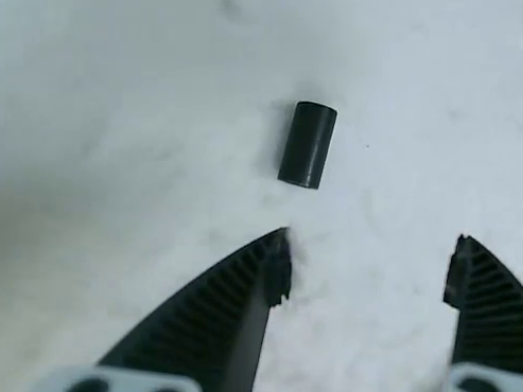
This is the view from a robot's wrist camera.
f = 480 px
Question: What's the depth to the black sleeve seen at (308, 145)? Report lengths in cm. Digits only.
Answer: 18.7

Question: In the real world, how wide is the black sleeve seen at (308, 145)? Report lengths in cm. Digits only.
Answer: 1.7

